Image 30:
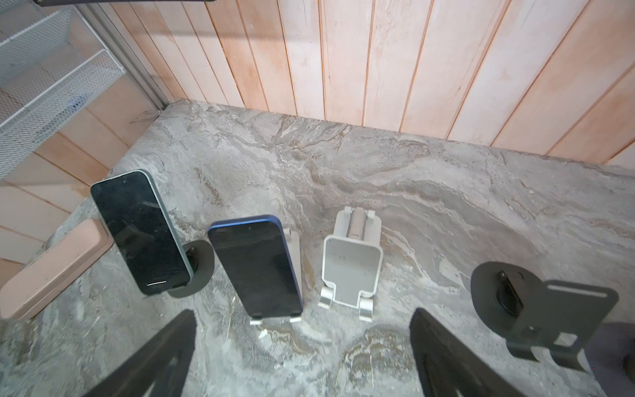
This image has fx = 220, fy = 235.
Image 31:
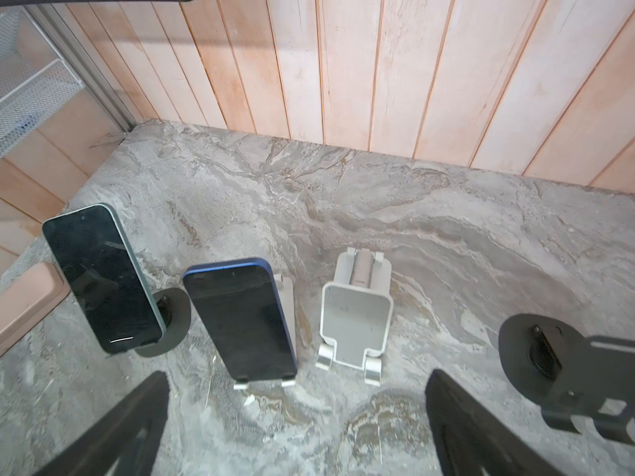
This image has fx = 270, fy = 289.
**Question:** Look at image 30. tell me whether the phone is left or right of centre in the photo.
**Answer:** left

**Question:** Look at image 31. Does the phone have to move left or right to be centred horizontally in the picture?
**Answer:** right

